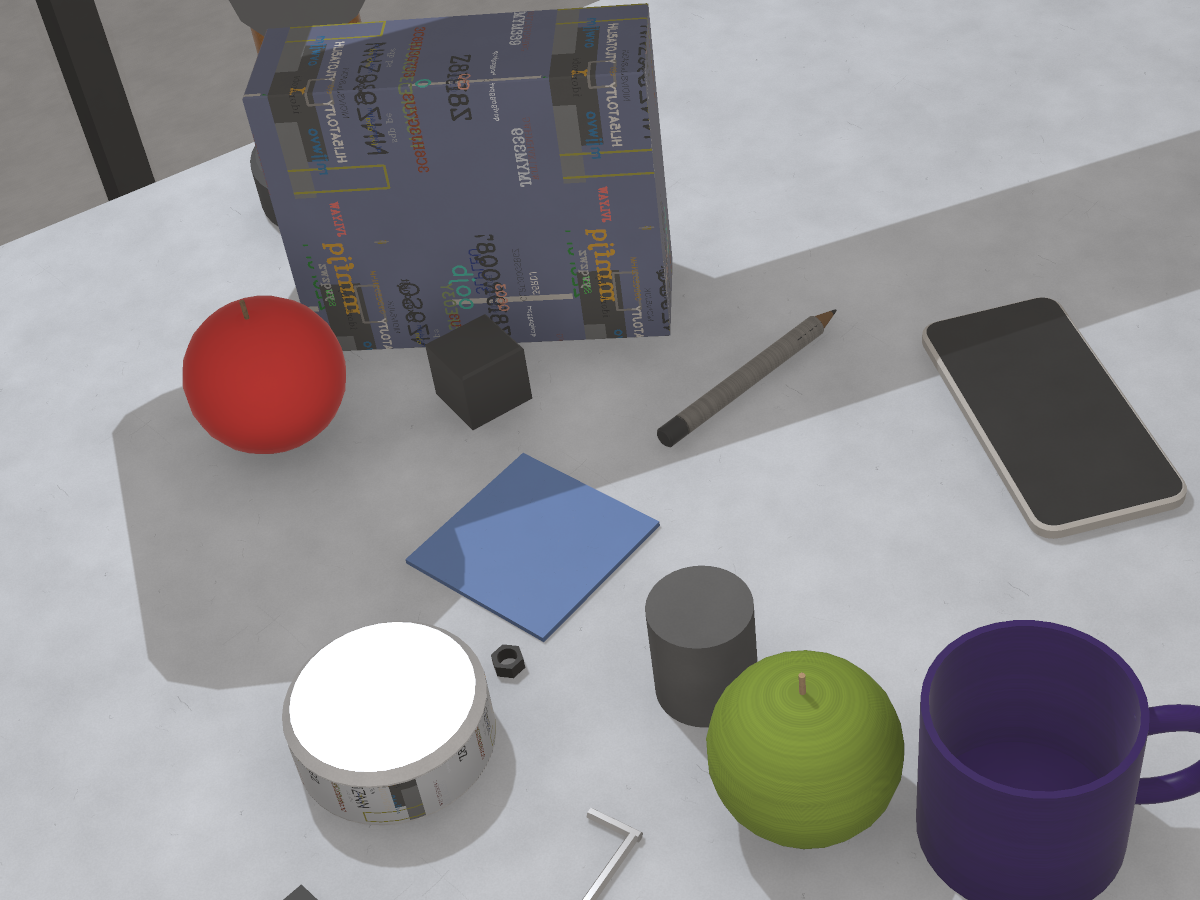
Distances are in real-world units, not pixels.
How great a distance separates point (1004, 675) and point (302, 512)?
0.351m

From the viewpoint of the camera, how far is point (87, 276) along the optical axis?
1005 mm

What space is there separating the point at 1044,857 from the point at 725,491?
0.259 meters

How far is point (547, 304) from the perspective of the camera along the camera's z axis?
2.961 ft

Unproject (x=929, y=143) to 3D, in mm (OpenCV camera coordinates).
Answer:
(191, -177, 1013)

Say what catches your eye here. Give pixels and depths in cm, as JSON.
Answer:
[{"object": "box", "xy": [469, 174], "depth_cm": 84.8}, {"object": "marker", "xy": [742, 379], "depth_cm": 86.9}]

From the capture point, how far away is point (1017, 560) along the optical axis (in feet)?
2.556

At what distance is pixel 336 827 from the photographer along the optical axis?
71.4 centimetres

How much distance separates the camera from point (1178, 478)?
2.603ft

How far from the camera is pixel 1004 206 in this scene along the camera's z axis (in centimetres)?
96.4

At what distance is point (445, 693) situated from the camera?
2.341 ft

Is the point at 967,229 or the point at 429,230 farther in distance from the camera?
the point at 967,229

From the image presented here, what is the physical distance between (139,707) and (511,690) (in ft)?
0.542

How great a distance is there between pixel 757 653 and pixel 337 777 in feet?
0.617

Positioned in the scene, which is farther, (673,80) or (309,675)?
(673,80)

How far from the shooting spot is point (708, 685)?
712 millimetres

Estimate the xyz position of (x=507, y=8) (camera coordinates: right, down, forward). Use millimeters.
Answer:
(-149, -712, 2824)

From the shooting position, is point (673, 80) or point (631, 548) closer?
point (631, 548)
